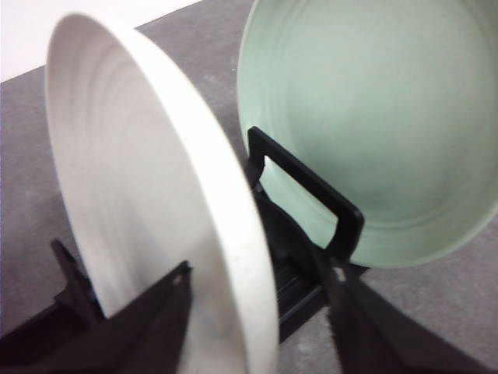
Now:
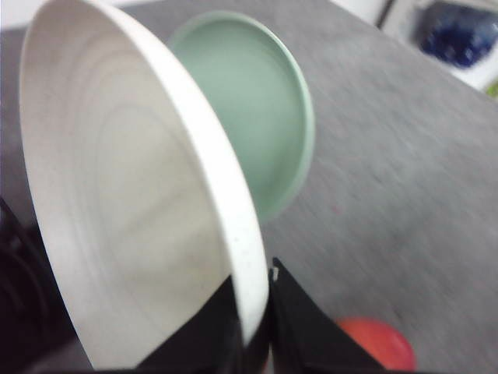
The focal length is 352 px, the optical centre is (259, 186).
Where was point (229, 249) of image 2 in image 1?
moved
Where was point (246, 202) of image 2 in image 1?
moved
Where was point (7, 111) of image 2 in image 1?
hidden
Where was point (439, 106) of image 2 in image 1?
out of view
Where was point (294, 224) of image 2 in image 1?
[469, 251]
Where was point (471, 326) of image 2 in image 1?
out of view
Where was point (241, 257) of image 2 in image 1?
moved
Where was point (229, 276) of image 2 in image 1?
on the gripper
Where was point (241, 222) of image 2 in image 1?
moved
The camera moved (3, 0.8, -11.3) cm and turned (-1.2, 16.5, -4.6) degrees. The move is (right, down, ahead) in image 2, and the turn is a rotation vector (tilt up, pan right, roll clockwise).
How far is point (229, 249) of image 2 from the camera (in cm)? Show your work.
Match in image 1: it moved, so can't triangulate
Estimated depth ≈ 8.4 cm
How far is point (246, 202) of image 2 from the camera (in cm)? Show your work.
Match in image 1: it moved, so can't triangulate
Estimated depth ≈ 8.9 cm
